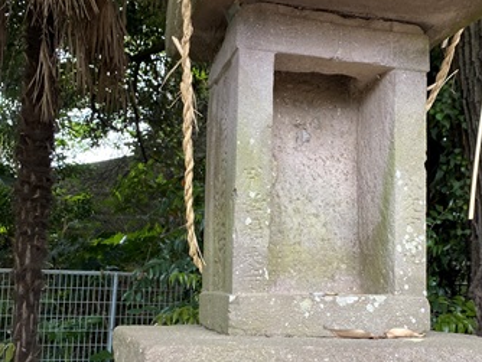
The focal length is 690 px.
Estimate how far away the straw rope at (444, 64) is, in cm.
220.9
